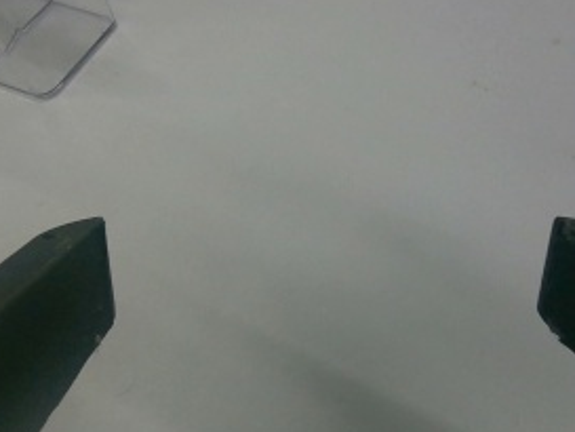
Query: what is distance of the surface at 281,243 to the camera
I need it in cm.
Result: About 17.2 centimetres.
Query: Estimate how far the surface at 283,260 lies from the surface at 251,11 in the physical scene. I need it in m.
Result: About 0.138 metres.
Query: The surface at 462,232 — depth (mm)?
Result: About 172 millimetres.
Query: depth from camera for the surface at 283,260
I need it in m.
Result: About 0.169 metres.
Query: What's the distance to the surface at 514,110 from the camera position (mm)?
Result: About 198 millimetres.
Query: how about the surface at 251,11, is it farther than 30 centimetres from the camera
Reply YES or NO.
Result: NO.
